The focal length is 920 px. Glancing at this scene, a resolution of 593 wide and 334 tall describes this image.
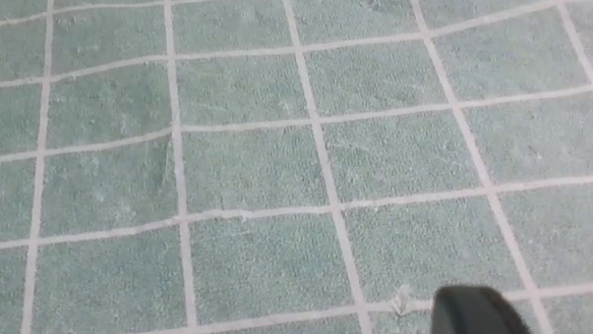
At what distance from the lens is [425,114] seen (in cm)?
31.2

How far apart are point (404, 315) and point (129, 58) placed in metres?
0.152

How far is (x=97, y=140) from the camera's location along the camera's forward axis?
315mm

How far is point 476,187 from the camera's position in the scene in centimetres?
28.7

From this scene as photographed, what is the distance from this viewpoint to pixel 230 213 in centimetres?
28.6

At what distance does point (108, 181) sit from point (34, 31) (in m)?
0.099

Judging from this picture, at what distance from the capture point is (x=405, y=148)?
0.301m

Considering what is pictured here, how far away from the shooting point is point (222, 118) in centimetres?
31.8

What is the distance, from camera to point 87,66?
345mm

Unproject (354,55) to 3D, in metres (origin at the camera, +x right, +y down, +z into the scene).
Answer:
(0.021, -0.040, 0.336)

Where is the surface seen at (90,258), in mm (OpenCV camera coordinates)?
(-63, 28, 278)

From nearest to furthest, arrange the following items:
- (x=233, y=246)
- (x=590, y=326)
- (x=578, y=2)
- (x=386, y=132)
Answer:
(x=590, y=326) < (x=233, y=246) < (x=386, y=132) < (x=578, y=2)

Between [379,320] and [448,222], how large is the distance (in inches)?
1.58

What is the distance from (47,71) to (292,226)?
0.415ft

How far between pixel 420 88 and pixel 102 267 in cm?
12.5

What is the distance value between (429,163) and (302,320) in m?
0.071

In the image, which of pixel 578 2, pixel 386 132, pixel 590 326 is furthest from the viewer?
pixel 578 2

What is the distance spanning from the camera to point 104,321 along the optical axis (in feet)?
0.856

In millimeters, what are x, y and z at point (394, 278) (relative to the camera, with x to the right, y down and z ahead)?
(27, 31, 265)

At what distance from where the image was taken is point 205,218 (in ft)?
0.938

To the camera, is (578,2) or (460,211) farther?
(578,2)
